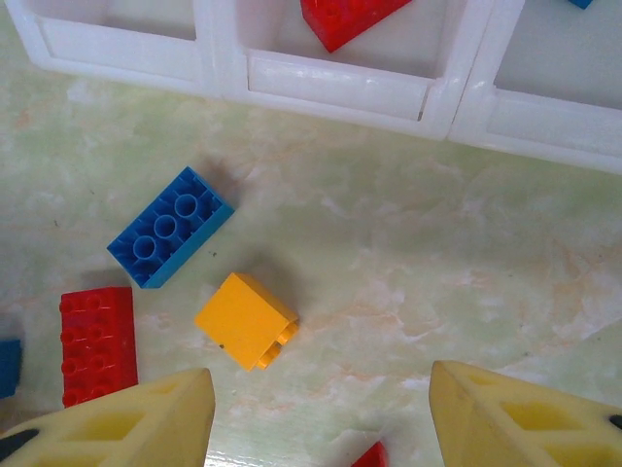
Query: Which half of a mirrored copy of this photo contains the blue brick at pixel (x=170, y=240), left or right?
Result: Right.
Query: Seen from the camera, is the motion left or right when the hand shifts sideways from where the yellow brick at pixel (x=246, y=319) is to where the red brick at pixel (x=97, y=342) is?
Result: Left.
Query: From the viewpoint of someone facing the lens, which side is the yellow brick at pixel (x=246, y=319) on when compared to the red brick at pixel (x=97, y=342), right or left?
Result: Left.
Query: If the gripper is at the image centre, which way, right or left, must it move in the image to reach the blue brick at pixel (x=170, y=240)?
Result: Left.
